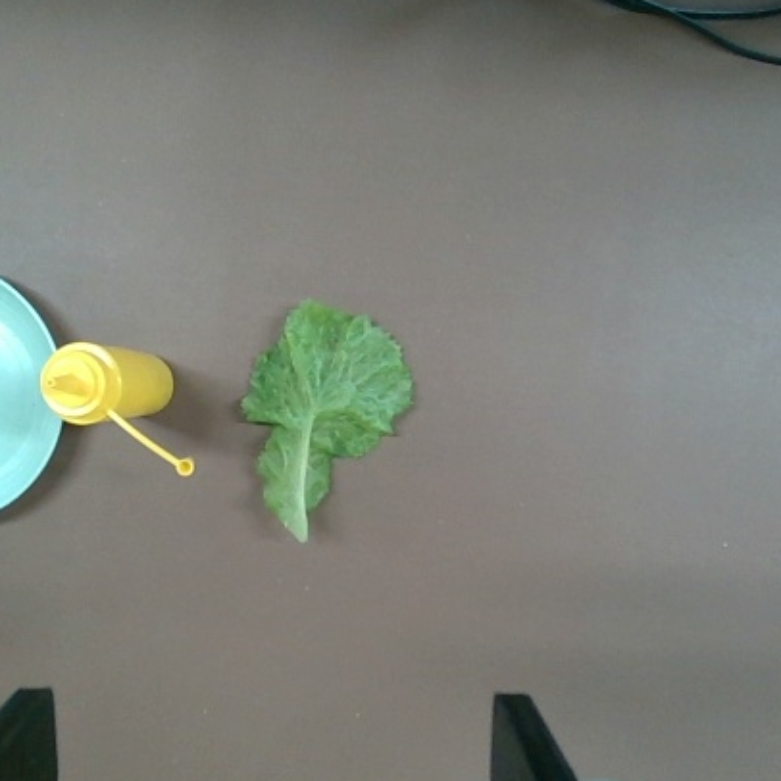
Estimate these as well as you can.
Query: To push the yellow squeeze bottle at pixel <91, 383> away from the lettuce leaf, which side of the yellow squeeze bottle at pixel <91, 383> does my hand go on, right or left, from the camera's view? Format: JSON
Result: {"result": "right"}
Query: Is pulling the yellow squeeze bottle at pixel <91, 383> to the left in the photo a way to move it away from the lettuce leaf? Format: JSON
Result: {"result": "yes"}
